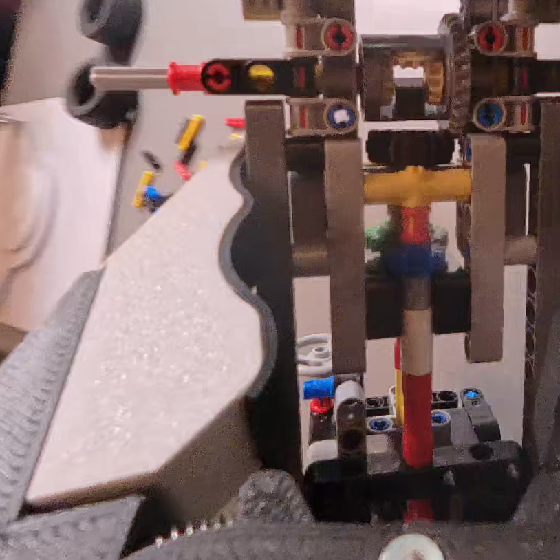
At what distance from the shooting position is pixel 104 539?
6.7cm

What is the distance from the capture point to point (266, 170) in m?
0.118

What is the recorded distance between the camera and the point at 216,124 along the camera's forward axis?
0.319m

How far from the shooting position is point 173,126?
13.76 inches

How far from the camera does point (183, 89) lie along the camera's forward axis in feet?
0.390
